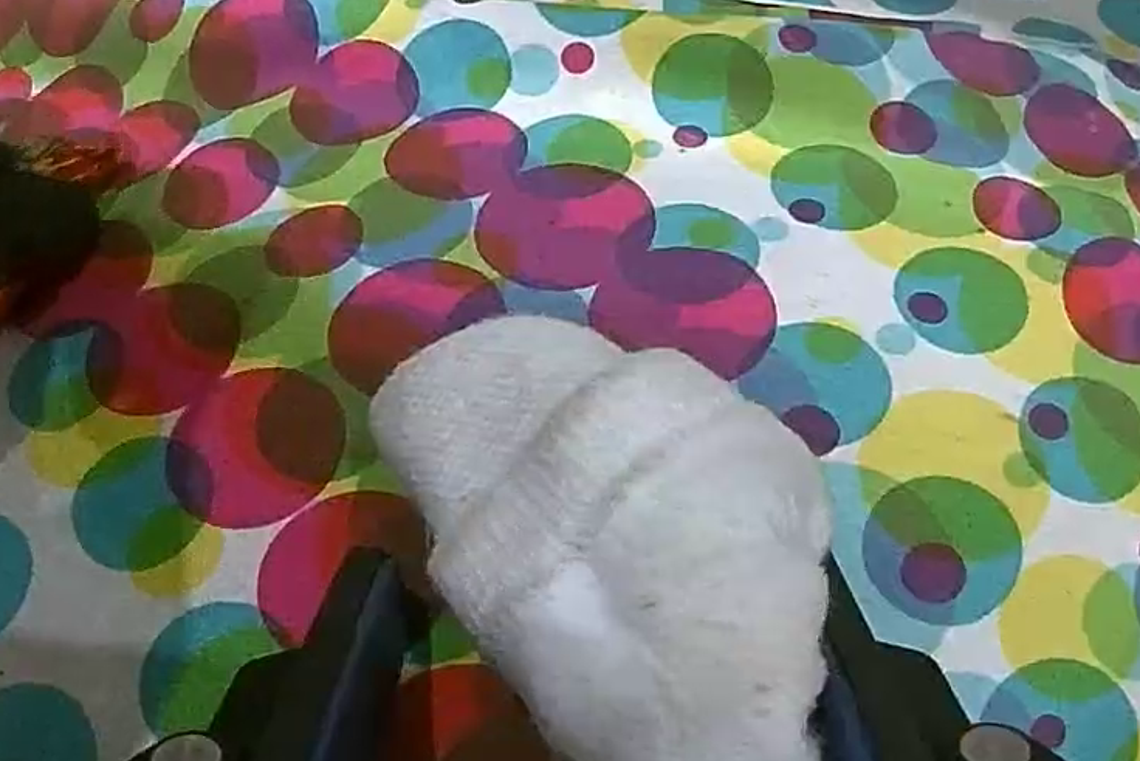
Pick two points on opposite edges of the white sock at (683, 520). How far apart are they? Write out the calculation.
Actual size ~ 4.2 cm
Edges: (491, 661), (796, 439)
Size in the image = sqrt((796 - 491)**2 + (661 - 439)**2) = 377 px
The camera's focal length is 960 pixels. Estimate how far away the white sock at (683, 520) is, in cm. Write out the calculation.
Depth = focal length * actual size / size in the image = 960 * 4.2 / 377 = 10.7 cm
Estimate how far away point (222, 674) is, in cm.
12.2
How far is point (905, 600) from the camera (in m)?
0.13
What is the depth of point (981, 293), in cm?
15.9
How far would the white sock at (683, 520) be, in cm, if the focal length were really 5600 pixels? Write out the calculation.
Depth = focal length * actual size / size in the image = 5600 * 4.2 / 377 = 62.4 cm
